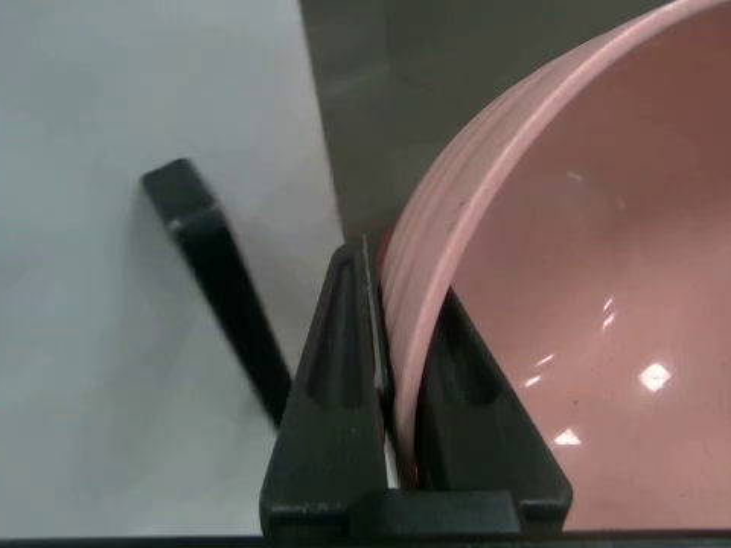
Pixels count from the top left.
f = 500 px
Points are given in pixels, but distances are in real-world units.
Between the spot at pixel x=507, y=251 and the spot at pixel x=70, y=463, how far is it? A rough figure will do. Say it as you would aloud.
one hundred sixty-five millimetres
What's the front-to-back distance from the spot at pixel x=146, y=99 to the spot at pixel x=244, y=244, relative to the camera? A rough figure will do. Say it as you would aloud.
forty-four millimetres
The spot at pixel x=78, y=309 — depth? A rough figure will do. Say it as you would aloud.
one hundred thirty-seven millimetres
Estimate the distance from the camera to the spot at pixel x=70, y=463. A rough figure will do. Say it as you would aloud.
one hundred sixty-nine millimetres
Where along the depth axis is the spot at pixel x=507, y=251, counting from the camera? A rough figure will do. Say it as you would aloud.
one hundred fifty-two millimetres
For this image, determine the depth of the spot at pixel x=326, y=32. A rough figure will do. Say it as you would aloud.
one hundred thirty-eight millimetres
How far into the scene is the spot at pixel x=730, y=171, counting from the camera? A rough figure will do. Say it as you would aloud.
one hundred forty-nine millimetres
